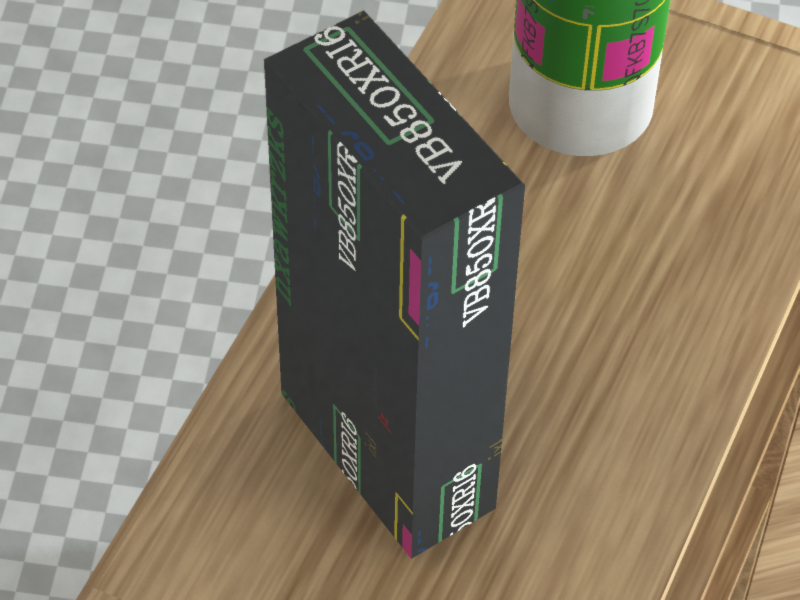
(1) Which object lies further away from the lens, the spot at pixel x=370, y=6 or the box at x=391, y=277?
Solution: That's the spot at pixel x=370, y=6.
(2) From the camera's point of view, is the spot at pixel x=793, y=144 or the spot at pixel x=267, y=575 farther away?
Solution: I think the spot at pixel x=793, y=144.
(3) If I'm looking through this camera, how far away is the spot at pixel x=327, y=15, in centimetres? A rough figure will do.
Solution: Close to 165 cm.
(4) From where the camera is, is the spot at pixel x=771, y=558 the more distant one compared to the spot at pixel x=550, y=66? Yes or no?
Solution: Yes
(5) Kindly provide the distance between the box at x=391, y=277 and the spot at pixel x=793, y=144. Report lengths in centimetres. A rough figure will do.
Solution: It comes to 29 cm.
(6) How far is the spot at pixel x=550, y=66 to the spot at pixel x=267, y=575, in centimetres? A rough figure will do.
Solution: ~23 cm
